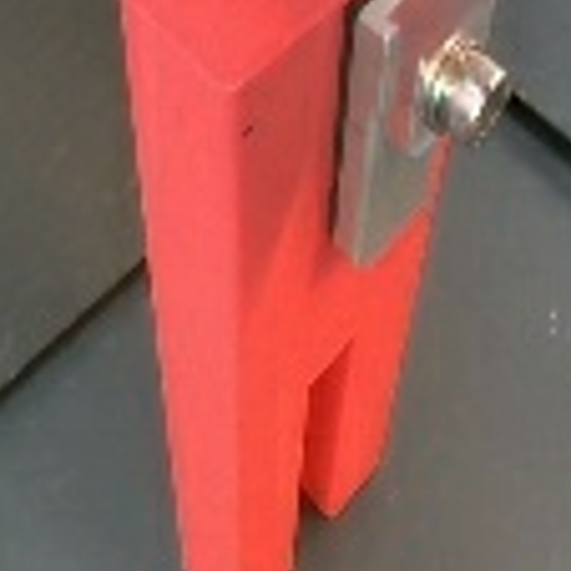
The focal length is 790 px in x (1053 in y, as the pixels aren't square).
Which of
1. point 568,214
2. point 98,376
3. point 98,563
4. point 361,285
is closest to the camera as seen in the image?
point 361,285

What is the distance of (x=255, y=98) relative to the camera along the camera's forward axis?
11.6cm

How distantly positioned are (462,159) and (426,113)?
0.631 ft

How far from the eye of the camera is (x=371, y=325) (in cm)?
19.4

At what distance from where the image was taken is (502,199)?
305 millimetres

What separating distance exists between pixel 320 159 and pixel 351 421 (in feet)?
0.310

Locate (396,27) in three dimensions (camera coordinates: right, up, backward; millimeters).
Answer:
(17, 29, -119)

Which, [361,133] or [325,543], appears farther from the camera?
[325,543]

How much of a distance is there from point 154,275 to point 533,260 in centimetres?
17.7

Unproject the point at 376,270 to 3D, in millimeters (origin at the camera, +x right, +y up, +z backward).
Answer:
(21, 2, -180)

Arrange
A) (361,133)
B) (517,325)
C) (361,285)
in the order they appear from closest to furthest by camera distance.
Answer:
(361,133), (361,285), (517,325)

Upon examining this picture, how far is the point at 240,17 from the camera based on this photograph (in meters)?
0.119

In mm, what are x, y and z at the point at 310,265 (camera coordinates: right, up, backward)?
(5, 3, -154)

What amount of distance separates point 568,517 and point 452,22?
16.2 centimetres

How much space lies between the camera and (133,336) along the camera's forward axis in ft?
0.867

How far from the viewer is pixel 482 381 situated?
266 millimetres

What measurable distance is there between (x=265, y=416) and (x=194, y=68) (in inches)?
2.91

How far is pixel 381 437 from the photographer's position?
9.54 inches

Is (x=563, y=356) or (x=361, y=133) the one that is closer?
(x=361, y=133)

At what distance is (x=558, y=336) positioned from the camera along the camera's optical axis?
10.89 inches

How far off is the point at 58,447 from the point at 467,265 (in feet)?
0.492

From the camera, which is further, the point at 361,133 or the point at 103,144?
the point at 103,144

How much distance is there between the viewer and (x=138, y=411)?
25.2 centimetres
